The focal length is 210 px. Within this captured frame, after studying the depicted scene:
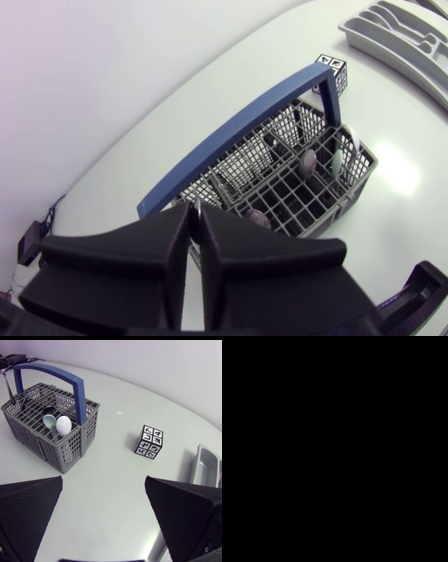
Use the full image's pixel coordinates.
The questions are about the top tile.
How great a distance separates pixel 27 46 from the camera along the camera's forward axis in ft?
0.94

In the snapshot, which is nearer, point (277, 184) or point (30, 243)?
point (277, 184)

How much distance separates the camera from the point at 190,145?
0.47 m

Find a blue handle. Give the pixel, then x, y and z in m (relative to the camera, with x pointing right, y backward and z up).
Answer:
(241, 126), at (0.012, -0.147, 0.029)

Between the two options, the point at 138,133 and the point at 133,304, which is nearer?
the point at 133,304

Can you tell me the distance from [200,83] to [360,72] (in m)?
0.43

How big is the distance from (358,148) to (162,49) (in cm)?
55.3

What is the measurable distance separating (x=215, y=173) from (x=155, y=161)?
28.4cm

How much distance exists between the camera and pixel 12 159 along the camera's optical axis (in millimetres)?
434

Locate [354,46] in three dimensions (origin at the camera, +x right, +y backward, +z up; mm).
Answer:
(339, -390, 288)

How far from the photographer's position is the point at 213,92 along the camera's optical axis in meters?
0.53

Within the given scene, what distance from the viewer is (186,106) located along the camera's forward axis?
1.806ft

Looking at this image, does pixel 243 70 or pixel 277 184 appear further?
pixel 243 70

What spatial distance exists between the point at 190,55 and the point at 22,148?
2.057 ft

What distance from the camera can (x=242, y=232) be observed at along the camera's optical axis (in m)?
0.06

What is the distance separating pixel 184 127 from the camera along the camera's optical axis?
1.674 ft

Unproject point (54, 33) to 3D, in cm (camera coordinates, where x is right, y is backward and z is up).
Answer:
(-41.1, -31.7, 33.2)

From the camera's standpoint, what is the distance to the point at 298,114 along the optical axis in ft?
0.84
